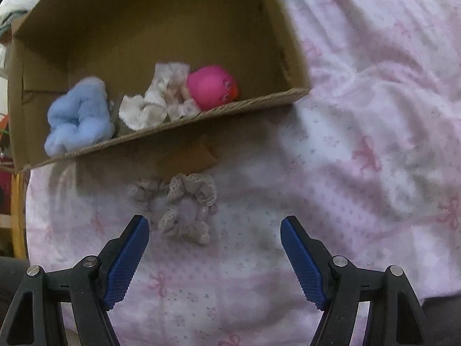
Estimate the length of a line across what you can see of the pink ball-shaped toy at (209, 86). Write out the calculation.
Physical size ≈ 3.6 cm
Opposite edges: (190, 94), (234, 78)
Size in the image = √((234 − 190)² + (94 − 78)²) = 47 px
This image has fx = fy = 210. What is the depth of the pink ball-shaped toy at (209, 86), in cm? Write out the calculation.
Distance from the camera = focal length × physical size ÷ size in the image = 210 × 3.6 ÷ 47 = 16.1 cm
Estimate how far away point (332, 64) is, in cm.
16.2
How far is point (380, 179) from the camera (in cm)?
11.2
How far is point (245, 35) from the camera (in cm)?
16.9
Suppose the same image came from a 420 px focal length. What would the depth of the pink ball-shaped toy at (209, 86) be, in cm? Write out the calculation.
Distance from the camera = focal length × physical size ÷ size in the image = 420 × 3.6 ÷ 47 = 32.2 cm
